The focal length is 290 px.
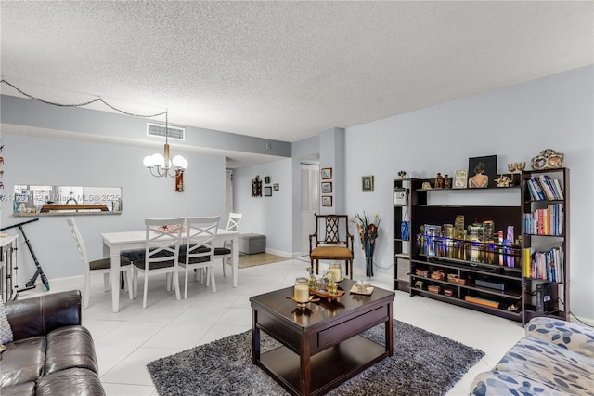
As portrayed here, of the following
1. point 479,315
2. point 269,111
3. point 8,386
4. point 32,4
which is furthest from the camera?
point 269,111

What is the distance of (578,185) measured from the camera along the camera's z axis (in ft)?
9.09

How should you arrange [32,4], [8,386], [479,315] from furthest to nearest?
[479,315]
[32,4]
[8,386]

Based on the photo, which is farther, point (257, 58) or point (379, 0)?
point (257, 58)

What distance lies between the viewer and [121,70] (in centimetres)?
280

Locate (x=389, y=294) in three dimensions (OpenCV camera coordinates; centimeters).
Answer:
(71, 74, 226)

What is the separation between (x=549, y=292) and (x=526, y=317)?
323 millimetres

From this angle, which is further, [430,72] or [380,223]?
[380,223]

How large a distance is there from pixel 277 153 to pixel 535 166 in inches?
166

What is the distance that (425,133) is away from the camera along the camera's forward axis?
3.95m

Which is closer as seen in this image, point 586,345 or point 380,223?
point 586,345

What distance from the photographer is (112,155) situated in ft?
15.3

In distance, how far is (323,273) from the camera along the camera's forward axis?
2465mm

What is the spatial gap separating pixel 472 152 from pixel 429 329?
6.88 feet

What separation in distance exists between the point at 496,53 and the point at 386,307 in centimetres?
232

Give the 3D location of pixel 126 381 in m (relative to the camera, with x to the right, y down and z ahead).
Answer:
(-1.14, 1.22, 1.96)

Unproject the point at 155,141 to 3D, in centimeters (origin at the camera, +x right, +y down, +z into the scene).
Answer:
(-220, -87, 455)

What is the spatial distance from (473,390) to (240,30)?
250cm

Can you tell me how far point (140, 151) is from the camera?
4910 mm

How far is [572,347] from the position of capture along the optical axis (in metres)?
1.61

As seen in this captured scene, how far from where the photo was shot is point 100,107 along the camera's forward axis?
12.8 ft

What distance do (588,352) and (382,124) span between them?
3.53m

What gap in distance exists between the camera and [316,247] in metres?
4.55
